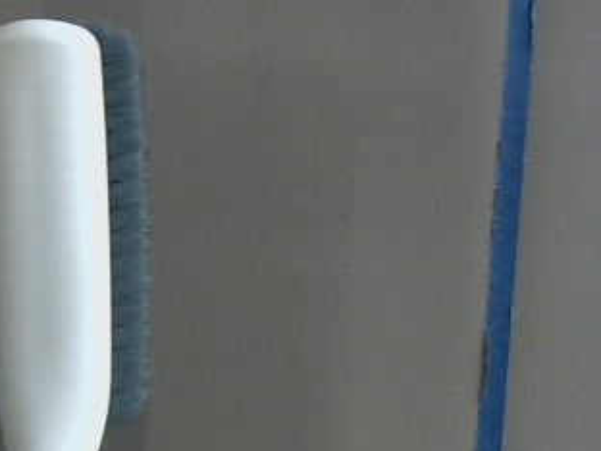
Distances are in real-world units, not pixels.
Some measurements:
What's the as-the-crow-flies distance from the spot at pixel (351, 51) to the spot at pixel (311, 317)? 10.3 cm
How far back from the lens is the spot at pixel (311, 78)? 34.0 cm
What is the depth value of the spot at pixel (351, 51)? 33.7 cm
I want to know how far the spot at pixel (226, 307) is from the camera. 34.9 cm
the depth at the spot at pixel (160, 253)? 35.1 cm
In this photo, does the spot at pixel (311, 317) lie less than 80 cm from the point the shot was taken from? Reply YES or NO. YES
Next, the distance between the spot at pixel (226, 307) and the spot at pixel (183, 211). 4.1 cm
